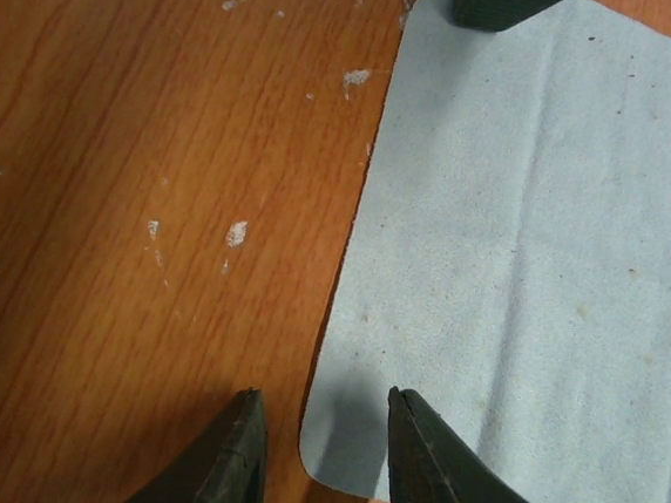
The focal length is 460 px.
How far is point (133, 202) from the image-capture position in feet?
0.327

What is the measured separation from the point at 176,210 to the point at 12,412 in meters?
0.053

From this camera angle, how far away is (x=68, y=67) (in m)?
0.101

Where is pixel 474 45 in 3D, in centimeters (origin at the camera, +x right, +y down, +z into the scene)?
(3.6, -5.4, 11.9)

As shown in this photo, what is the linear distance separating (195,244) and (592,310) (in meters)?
0.097

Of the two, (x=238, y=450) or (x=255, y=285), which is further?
(x=255, y=285)

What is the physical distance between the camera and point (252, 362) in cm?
9.9

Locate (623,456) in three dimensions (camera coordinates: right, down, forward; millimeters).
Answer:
(68, 49, 110)

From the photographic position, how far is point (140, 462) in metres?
0.092

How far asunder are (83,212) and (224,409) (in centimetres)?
5.3

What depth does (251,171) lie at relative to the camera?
0.105 m

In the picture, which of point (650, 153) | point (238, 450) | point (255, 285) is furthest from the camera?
point (650, 153)

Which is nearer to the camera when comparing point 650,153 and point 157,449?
point 157,449

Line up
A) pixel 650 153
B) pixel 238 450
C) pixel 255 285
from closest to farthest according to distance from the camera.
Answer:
pixel 238 450
pixel 255 285
pixel 650 153

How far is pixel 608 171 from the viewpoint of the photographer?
0.395 feet

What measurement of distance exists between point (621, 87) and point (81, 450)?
15.8cm

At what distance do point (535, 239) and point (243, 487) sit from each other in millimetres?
86

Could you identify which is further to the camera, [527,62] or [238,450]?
[527,62]

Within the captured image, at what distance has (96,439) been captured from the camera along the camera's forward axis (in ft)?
0.301

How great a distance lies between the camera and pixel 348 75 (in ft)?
0.370

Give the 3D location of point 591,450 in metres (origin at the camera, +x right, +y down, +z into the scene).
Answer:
(0.060, 0.047, 0.109)

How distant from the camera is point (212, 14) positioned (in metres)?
0.109

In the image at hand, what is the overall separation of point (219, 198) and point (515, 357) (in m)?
0.078
